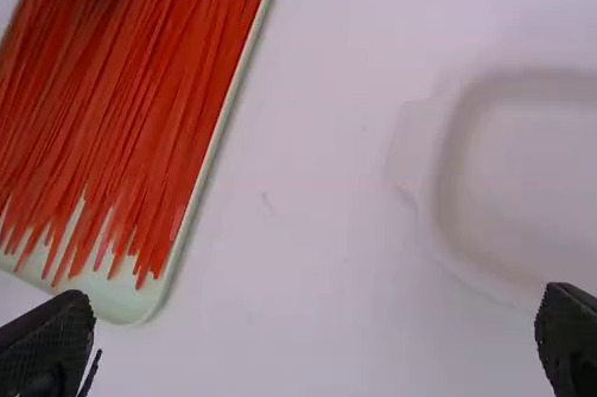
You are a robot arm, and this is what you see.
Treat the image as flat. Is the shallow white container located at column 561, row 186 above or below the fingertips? above
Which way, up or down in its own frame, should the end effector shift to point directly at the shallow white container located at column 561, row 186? down
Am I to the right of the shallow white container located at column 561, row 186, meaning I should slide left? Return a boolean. false
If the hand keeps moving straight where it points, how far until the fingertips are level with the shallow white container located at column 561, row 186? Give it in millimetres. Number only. 179
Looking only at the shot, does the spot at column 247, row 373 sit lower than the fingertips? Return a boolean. true
